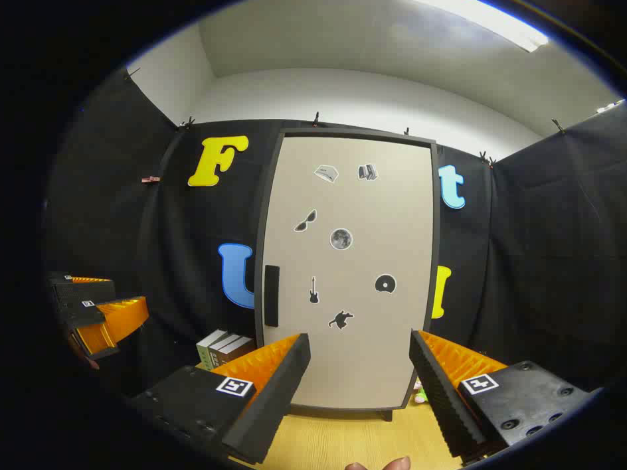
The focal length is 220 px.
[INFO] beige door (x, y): [349, 261]
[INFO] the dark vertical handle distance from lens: 41.8 cm
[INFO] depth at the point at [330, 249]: 41.9 cm
